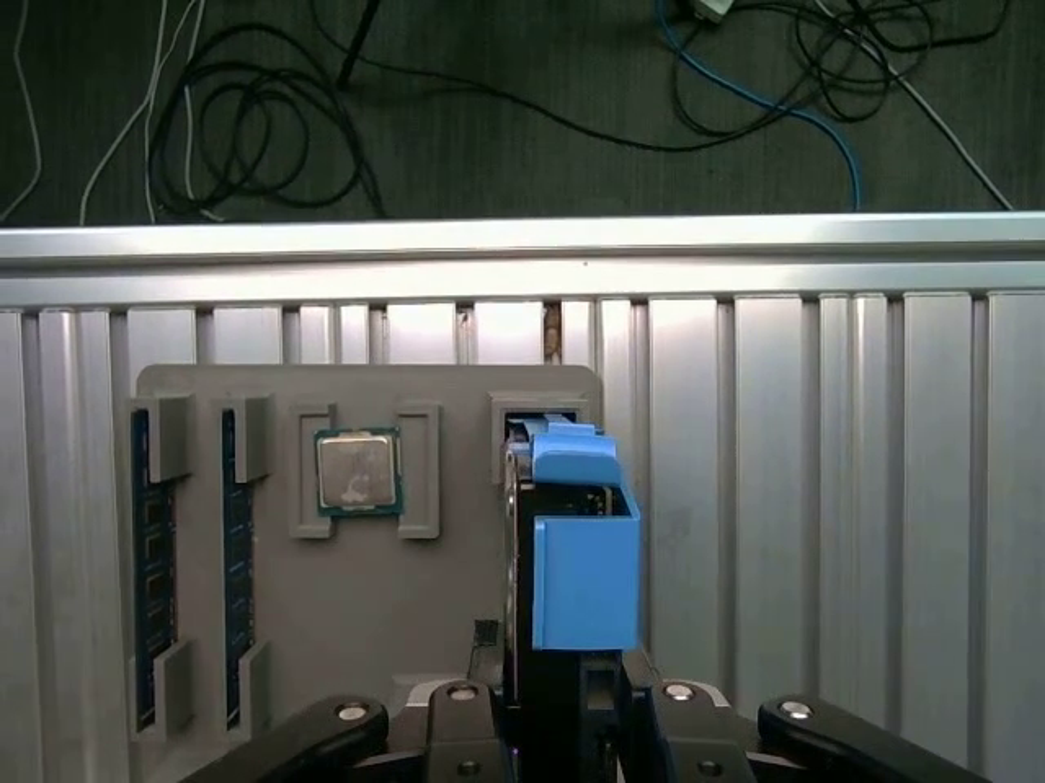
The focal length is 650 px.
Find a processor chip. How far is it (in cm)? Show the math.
Location: (356, 460)
Edges: (357, 431), (360, 513)
Size in pixels = sqrt((360 - 357)^2 + (513 - 431)^2) = 82 px
Physical size ≈ 3.6 cm
Depth = focal length * physical size / size in pixels = 650 * 3.6 / 82 = 28.5 cm
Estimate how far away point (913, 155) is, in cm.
113.8
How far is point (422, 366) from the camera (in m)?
0.291
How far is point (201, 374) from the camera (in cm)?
28.7
